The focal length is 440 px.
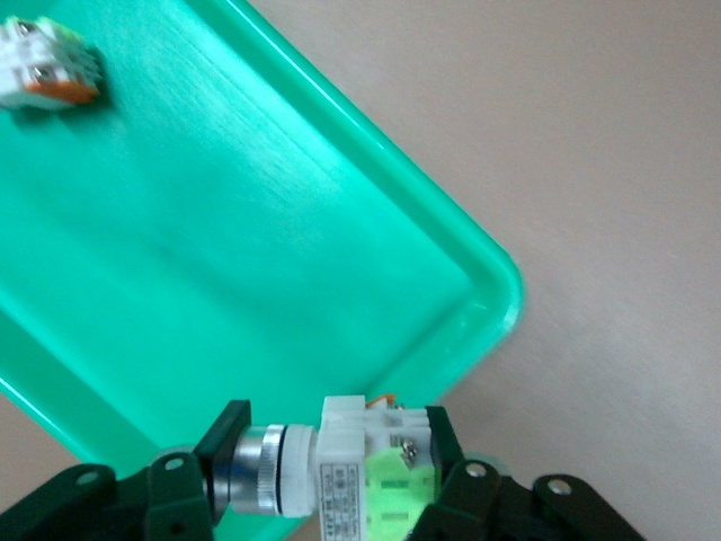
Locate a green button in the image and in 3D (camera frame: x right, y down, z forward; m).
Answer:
[372,480], at (0.002, 0.058, 0.124)

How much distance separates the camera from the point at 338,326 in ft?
0.820

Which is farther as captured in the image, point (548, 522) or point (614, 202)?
point (614, 202)

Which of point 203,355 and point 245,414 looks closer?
point 245,414

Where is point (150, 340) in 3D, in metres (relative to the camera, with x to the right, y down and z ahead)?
(-0.128, 0.039, 0.261)

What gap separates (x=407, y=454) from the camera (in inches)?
4.92

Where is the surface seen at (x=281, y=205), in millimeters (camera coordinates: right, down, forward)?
(-46, -38, 240)

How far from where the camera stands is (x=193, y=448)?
12.6 cm

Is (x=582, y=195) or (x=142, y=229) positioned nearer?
(x=582, y=195)

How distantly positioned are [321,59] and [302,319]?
14.1 centimetres

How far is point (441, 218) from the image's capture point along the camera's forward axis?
0.703 feet

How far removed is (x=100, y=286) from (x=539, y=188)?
10.06 inches

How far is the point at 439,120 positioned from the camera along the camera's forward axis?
227 millimetres

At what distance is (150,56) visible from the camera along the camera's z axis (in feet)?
0.760

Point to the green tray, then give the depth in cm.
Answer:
(224, 224), 24.4 cm

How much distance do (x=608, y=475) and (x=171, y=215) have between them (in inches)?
11.65

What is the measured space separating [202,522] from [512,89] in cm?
22.5

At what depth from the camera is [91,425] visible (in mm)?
259

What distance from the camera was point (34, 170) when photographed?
0.815 ft
